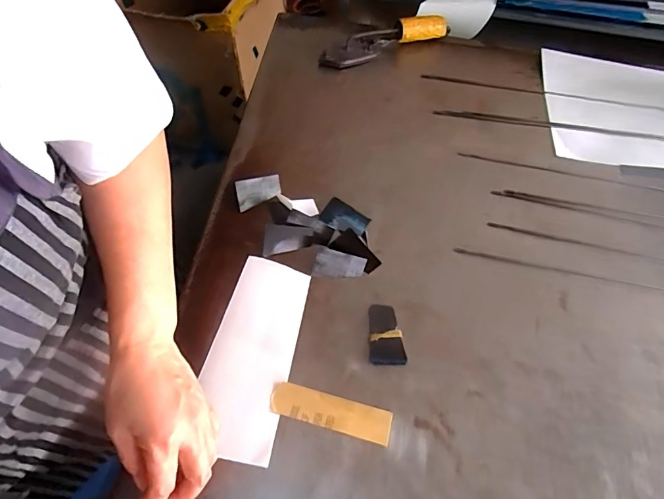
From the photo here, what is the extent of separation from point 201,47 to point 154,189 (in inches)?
42.11

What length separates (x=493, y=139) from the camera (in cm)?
65.0

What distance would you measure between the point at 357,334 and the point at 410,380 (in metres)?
0.075

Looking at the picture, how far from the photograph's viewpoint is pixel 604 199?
2.006 feet

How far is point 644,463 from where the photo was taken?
0.457 meters

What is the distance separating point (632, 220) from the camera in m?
0.598

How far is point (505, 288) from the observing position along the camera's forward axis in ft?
1.753

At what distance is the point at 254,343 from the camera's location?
496 mm

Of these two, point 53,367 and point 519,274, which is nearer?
point 53,367

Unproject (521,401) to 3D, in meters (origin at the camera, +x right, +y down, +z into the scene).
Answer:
(0.206, 0.163, 0.478)

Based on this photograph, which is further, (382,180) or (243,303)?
(382,180)

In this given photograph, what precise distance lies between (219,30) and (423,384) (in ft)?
3.630

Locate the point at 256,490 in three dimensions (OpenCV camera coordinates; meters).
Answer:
(-0.072, 0.225, 0.426)

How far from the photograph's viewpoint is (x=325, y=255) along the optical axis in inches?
20.85

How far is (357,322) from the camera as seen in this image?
0.506 meters

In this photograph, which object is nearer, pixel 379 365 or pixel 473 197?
pixel 379 365

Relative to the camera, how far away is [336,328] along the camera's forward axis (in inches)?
19.77

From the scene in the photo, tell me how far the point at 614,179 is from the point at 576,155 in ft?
0.209

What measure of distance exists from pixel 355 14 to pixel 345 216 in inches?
48.43

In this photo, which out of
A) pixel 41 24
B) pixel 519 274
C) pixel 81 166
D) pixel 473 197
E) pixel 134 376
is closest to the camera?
pixel 41 24

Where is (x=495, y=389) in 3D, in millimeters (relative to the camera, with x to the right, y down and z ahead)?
(179, 152, 483)

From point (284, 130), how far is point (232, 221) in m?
0.171

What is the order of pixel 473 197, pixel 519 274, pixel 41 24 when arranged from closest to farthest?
pixel 41 24
pixel 519 274
pixel 473 197
